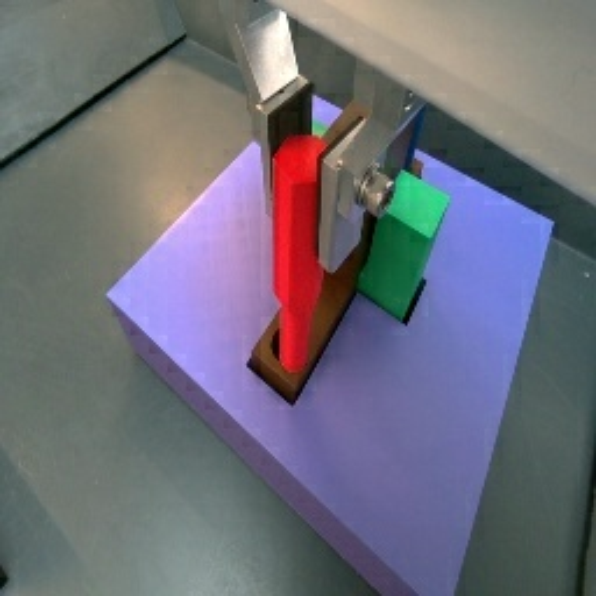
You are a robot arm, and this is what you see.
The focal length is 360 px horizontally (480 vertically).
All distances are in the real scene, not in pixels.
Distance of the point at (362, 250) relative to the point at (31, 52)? 40.1 cm
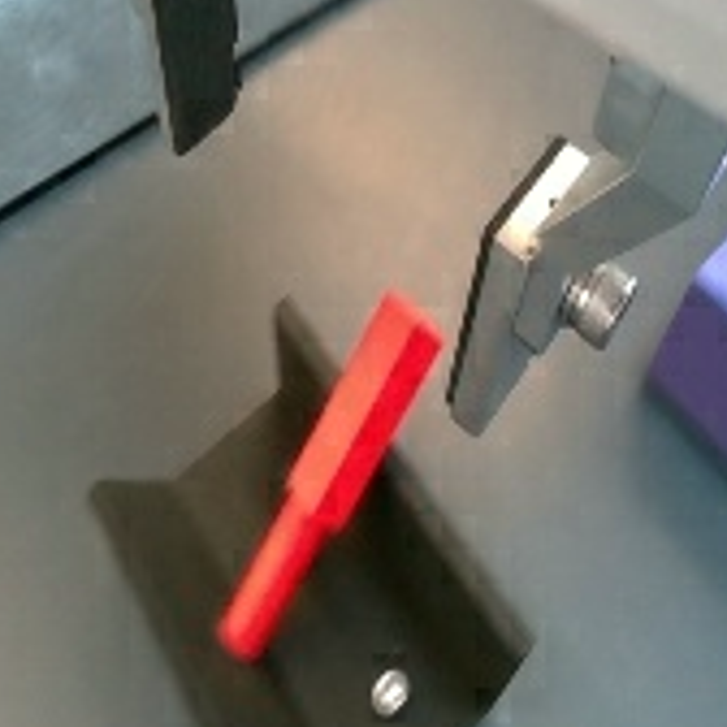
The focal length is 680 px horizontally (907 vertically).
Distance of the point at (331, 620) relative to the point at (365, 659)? 1.6 cm
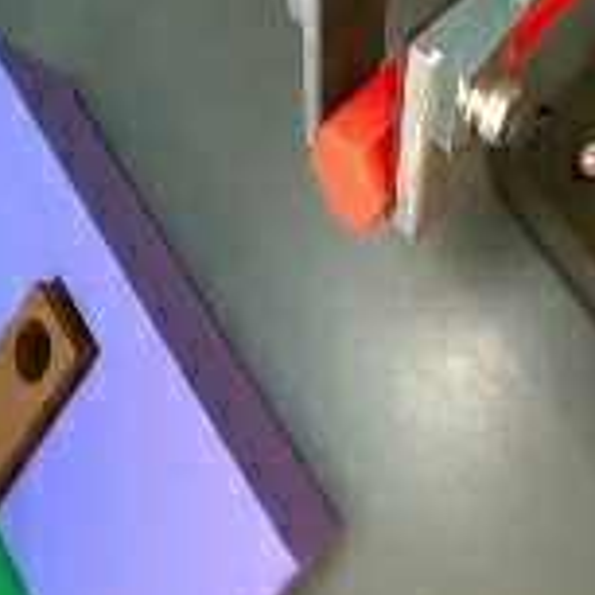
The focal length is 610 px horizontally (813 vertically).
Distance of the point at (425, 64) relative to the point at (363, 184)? 3.4 cm
